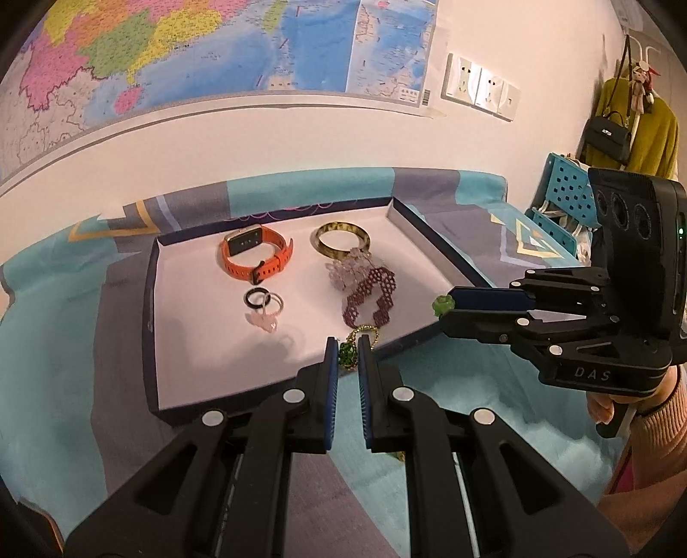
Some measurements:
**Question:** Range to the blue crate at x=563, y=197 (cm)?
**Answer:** 62.2

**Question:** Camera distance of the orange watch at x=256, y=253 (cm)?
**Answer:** 26.3

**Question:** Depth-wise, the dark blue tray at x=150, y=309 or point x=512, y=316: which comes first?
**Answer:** point x=512, y=316

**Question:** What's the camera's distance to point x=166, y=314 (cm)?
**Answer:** 19.1

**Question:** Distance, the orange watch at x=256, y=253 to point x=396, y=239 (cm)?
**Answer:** 16.7

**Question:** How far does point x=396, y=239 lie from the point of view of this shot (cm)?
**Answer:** 31.9

